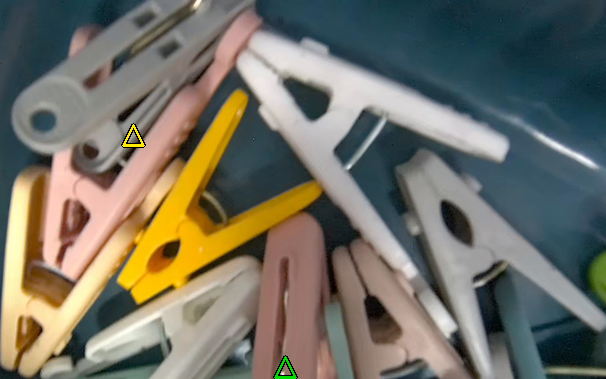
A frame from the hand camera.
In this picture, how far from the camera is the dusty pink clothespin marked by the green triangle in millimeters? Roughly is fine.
It's 80 millimetres away.
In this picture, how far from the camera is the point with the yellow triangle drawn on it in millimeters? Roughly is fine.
Close to 87 millimetres.
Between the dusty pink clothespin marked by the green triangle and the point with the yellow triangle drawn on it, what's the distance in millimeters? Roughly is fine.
I get 61 millimetres.
